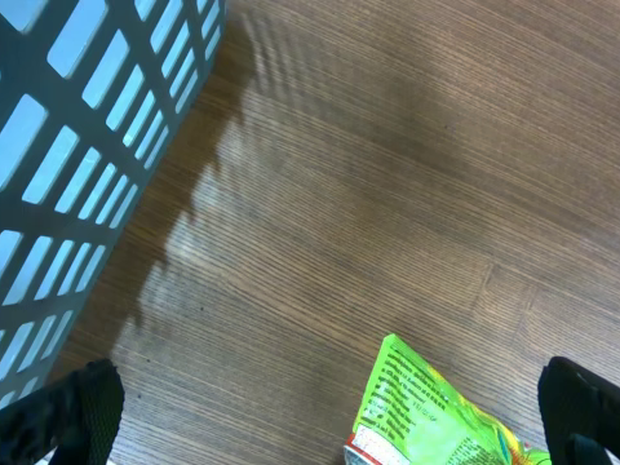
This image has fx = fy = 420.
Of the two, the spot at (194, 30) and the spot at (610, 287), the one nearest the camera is the spot at (194, 30).
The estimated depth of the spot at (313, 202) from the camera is 29 cm.
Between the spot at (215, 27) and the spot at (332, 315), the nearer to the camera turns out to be the spot at (215, 27).
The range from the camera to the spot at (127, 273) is 28 cm.
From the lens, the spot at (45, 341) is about 21 cm away.
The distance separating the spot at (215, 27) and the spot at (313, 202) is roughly 12 cm.
